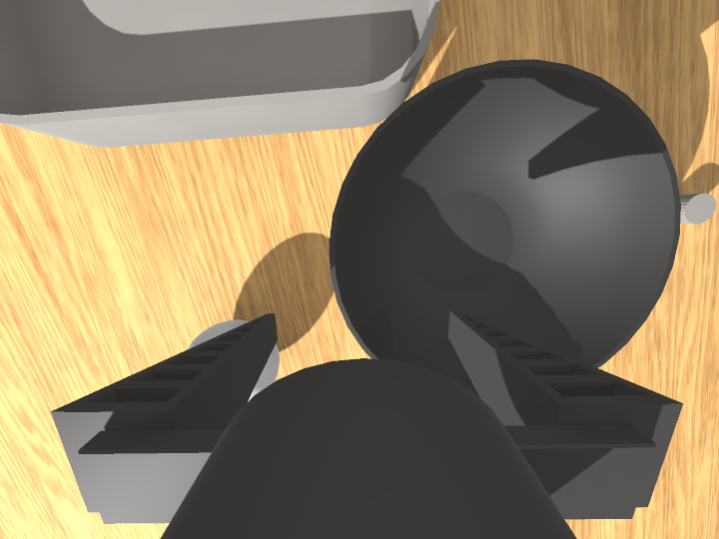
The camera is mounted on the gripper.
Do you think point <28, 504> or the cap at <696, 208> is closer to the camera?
the cap at <696, 208>

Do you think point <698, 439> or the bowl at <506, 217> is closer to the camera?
the bowl at <506, 217>

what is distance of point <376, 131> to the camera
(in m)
roughly 0.134 m

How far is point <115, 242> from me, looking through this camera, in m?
roughly 0.212 m

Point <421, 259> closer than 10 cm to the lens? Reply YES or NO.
NO

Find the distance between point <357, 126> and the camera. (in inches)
roughly 7.4 in

